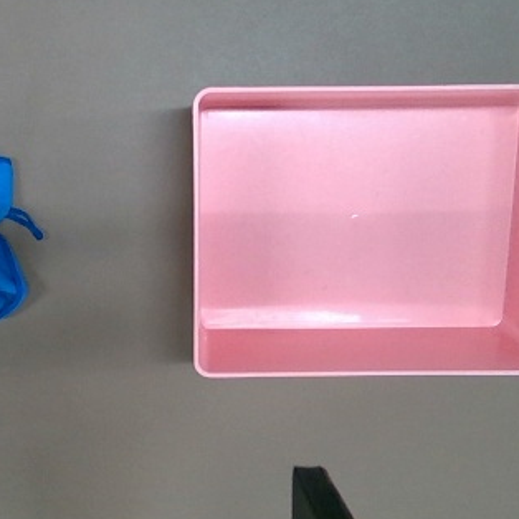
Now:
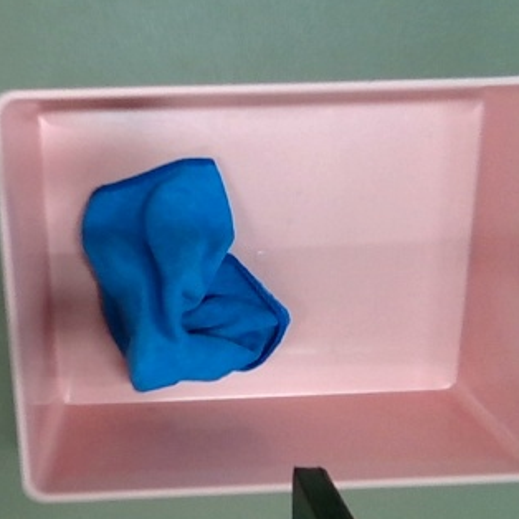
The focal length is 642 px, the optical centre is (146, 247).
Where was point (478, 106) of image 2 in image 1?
[517, 111]
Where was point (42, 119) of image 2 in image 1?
[203, 116]
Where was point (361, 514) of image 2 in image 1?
[428, 426]
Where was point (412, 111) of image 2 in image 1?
[468, 114]
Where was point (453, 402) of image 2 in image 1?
[501, 333]
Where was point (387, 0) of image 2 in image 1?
[451, 36]
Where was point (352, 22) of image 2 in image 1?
[426, 50]
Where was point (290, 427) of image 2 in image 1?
[377, 345]
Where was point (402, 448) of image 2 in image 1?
[463, 356]
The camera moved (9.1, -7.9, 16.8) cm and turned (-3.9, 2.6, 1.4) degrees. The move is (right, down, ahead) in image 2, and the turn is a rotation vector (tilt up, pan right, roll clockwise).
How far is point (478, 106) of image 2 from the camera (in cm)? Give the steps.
Match in image 1: (517, 111)
Lens distortion: small
Corrected for the turn = (517, 111) rotated by (3.9, -2.6, -1.4) degrees = (481, 60)
Parallax in y = 60 - 106 = -46 px
Pixels from centre = 60 - 247 = -187 px
Depth = (focal length * move down - pixels from centre * move ahead) / parallax = (642 * (-7.9) - (-187) * 16.8) / (-46) = (-5071.8 - (-3141.6)) / (-46) = -1930.2 / (-46) = 42.0 cm
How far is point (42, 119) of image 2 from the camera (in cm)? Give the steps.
Match in image 1: (203, 116)
Lens distortion: small
Corrected for the turn = (203, 116) rotated by (3.9, -2.6, -1.4) degrees = (171, 69)
Parallax in x = 171 - 42 = 129 px
Pixels from centre = 171 - 146 = 25 px
Depth = (focal length * move right - pixels from centre * move ahead) / parallax = (642 * 9.1 - 25 * 16.8) / 129 = (5842.2 - 420) / 129 = 5422.2 / 129 = 42.0 cm
